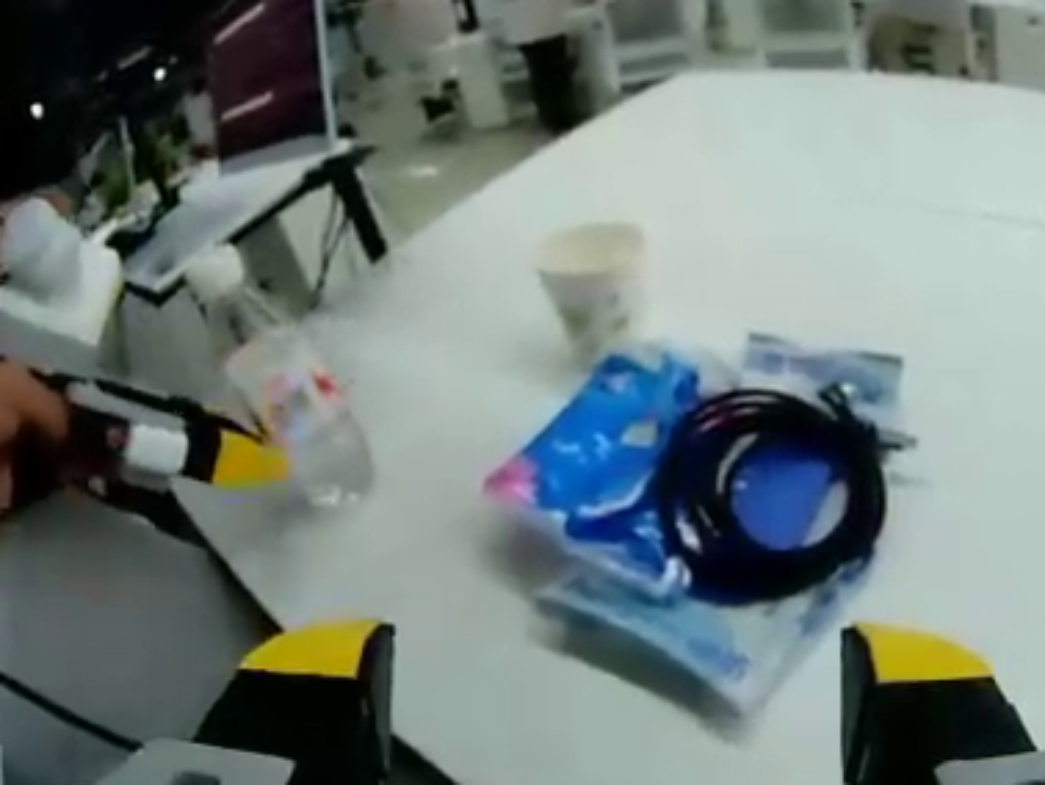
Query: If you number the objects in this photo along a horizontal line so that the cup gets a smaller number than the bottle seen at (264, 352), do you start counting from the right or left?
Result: right
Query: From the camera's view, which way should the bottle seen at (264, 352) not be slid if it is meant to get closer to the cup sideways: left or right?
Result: left
